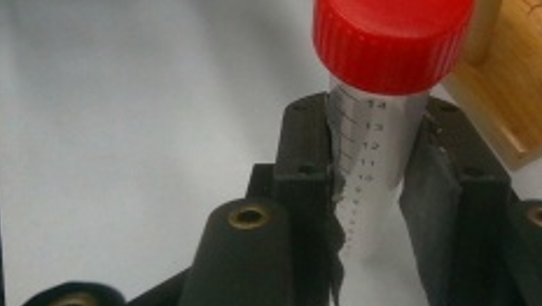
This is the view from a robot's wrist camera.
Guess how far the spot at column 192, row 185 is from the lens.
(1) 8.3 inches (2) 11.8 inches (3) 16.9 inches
1
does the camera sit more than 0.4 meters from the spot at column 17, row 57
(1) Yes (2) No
2
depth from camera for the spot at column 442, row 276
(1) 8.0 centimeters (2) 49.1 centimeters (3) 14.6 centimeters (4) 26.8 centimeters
1
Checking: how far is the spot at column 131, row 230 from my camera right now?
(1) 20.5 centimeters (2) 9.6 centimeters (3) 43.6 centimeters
1
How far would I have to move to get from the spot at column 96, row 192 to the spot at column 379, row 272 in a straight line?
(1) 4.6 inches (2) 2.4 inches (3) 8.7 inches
1
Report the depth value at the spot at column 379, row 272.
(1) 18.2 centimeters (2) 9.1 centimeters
1
